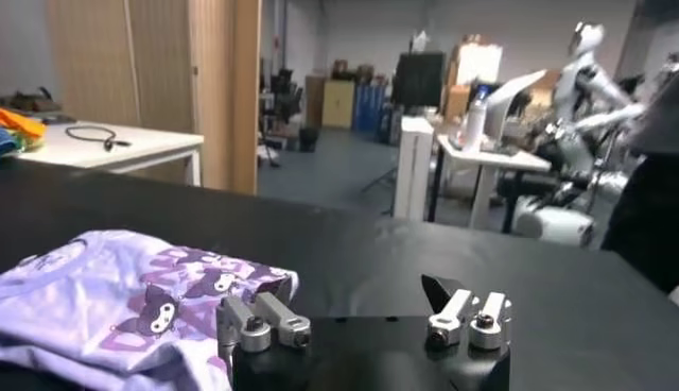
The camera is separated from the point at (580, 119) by 8.1 feet.
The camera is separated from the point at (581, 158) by 7.6 feet.
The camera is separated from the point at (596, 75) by 7.3 feet.
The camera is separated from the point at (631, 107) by 7.2 feet.
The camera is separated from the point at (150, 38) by 6.4 feet.
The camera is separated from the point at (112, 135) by 4.0 feet.
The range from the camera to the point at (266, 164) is 14.2 feet.
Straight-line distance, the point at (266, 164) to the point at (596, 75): 10.9 feet.
